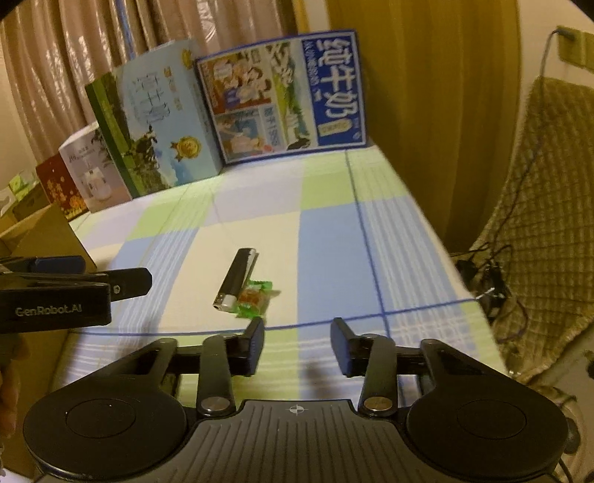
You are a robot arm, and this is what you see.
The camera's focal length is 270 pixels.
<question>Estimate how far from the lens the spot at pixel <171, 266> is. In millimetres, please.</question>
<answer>332 millimetres</answer>
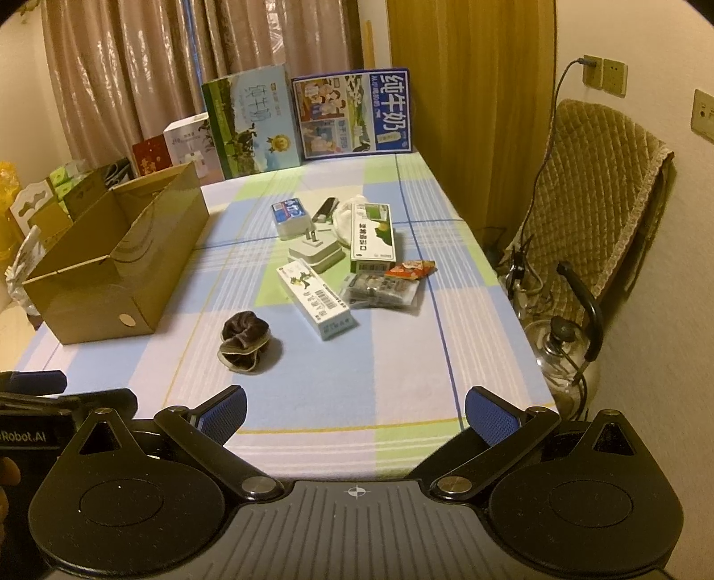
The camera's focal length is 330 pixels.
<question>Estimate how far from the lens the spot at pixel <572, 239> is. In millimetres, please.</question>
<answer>734 millimetres</answer>
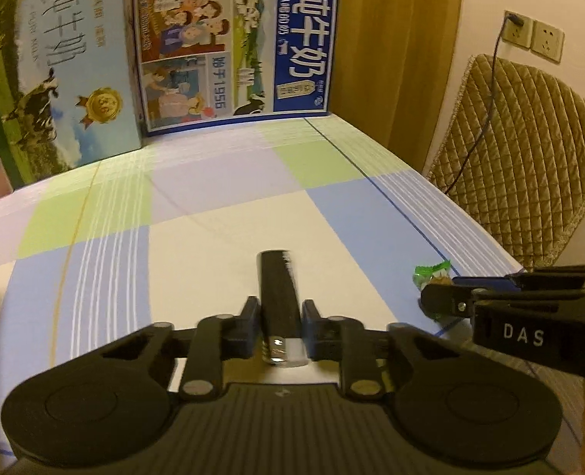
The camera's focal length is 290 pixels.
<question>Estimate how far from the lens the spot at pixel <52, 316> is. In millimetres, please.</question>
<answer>146 millimetres</answer>
